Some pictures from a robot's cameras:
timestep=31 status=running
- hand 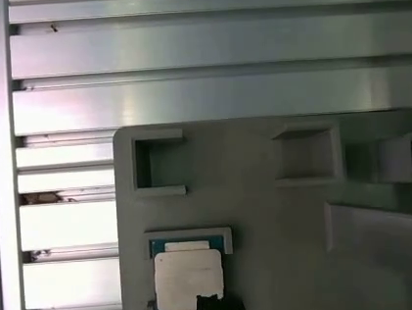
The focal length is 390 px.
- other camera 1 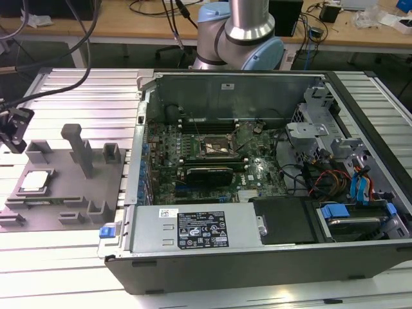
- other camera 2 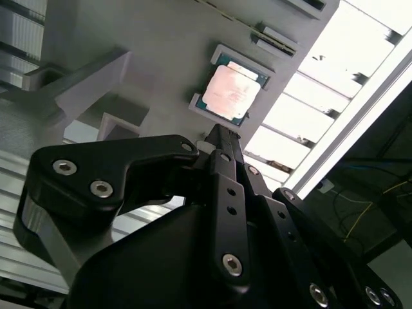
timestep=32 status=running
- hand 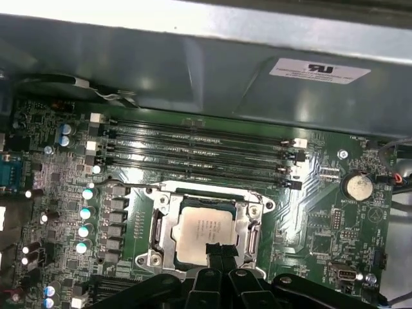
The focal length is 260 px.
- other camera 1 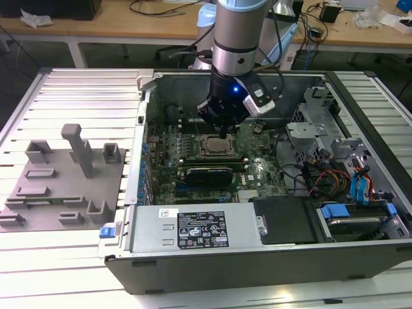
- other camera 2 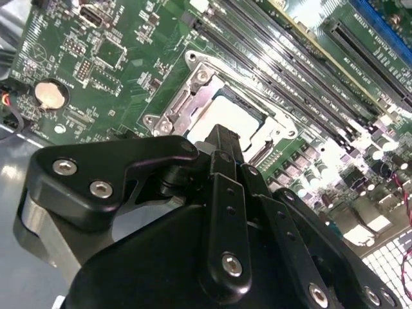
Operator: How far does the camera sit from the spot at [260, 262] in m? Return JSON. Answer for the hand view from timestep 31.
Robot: {"value_m": 0.262}
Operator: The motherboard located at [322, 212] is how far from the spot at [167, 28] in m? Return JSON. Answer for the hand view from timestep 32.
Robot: {"value_m": 0.194}
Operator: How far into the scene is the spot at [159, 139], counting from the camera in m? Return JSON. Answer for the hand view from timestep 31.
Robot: {"value_m": 0.235}
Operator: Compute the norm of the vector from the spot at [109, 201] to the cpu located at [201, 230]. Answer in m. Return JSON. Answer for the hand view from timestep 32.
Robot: {"value_m": 0.076}
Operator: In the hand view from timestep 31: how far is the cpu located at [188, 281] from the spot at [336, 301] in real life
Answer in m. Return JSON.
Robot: {"value_m": 0.104}
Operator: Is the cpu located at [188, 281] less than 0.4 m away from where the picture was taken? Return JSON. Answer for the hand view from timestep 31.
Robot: {"value": true}
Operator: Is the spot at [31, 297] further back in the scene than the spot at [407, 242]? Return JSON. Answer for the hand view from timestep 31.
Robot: {"value": true}
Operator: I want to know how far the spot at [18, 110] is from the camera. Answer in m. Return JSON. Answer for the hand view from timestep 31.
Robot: {"value_m": 0.266}
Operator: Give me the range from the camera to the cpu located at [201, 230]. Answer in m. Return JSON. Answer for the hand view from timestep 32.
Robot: {"value_m": 0.193}
